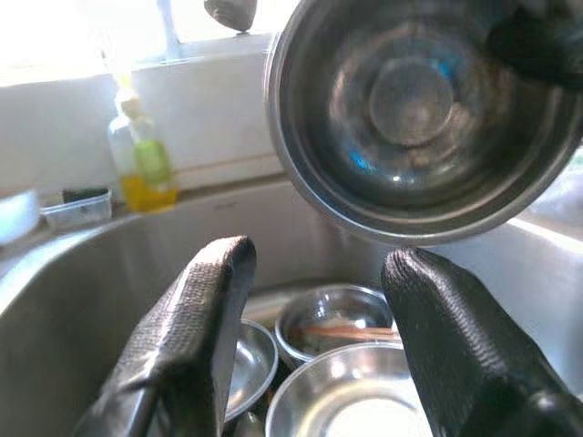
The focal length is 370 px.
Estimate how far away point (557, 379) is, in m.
0.058
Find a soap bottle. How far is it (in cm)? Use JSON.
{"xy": [140, 155], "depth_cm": 49.0}
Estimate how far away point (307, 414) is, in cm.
35.1
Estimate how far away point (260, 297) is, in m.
0.606
